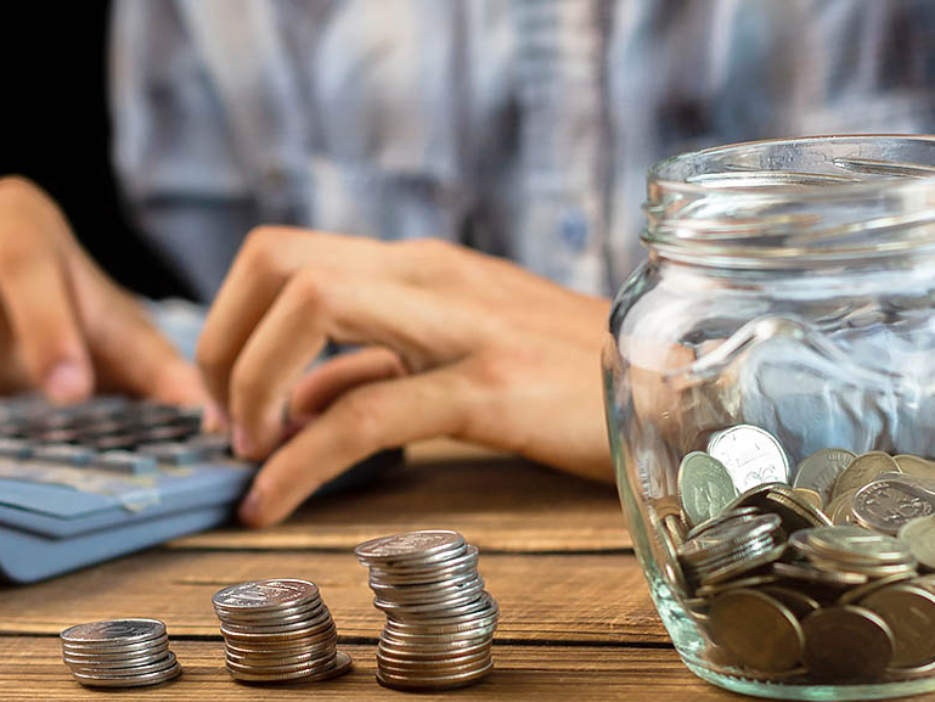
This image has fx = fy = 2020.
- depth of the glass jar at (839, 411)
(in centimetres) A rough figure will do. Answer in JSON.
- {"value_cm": 49}
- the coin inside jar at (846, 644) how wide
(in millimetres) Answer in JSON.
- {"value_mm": 19}
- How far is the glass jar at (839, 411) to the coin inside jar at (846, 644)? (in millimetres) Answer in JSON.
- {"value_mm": 68}
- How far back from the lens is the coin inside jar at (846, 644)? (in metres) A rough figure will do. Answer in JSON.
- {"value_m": 0.44}
